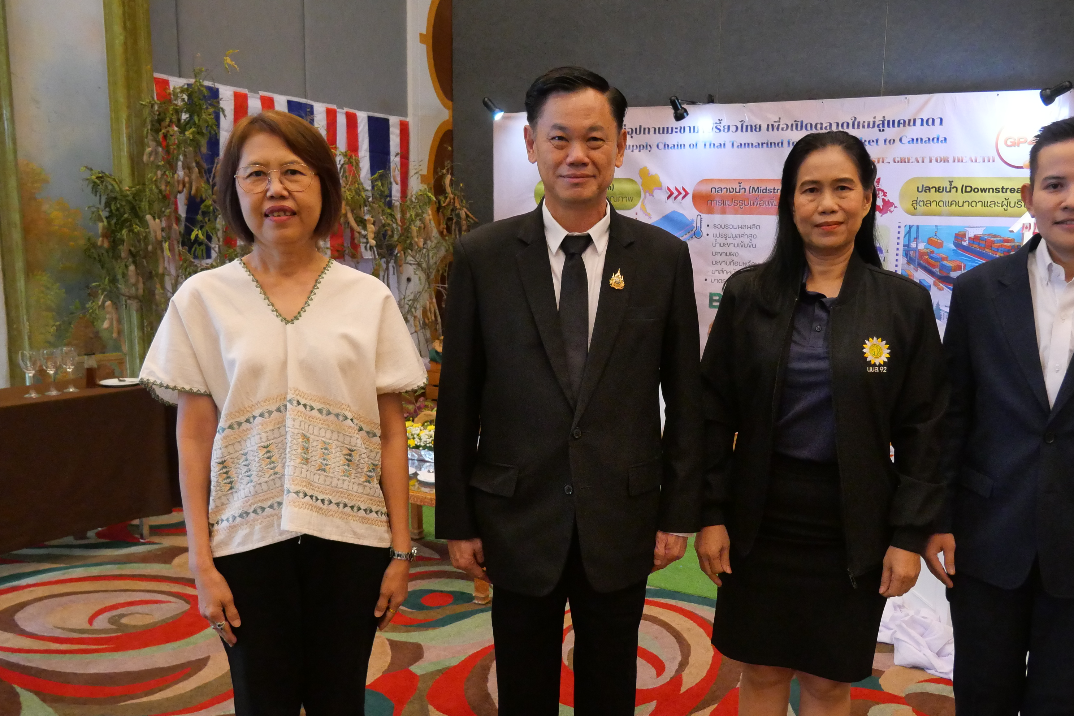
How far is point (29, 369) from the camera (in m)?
3.861
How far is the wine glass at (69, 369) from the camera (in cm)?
417.0
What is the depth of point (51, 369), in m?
3.991
